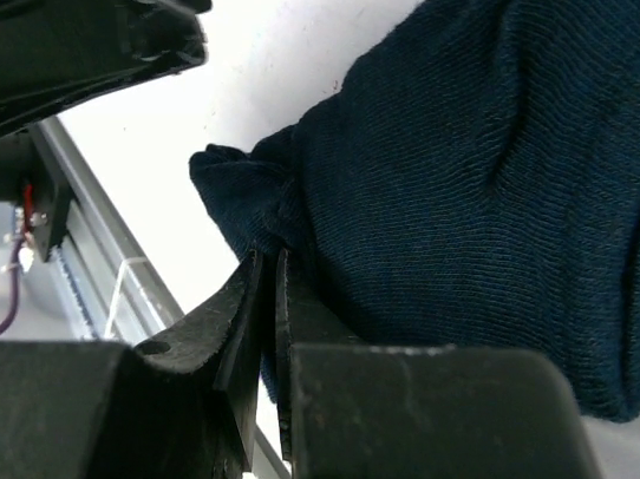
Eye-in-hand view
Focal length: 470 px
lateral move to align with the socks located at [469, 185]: right: 4.2 cm
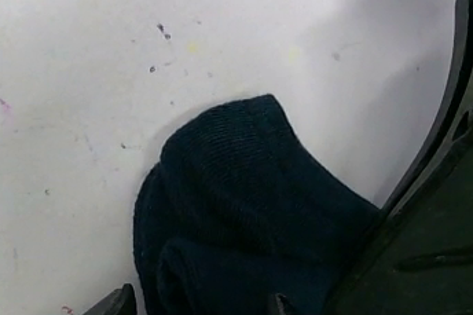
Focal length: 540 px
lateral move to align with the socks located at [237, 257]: right: 1.1 cm
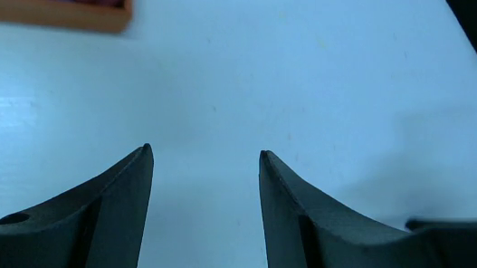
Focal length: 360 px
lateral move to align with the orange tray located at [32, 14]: left: 15.1 cm
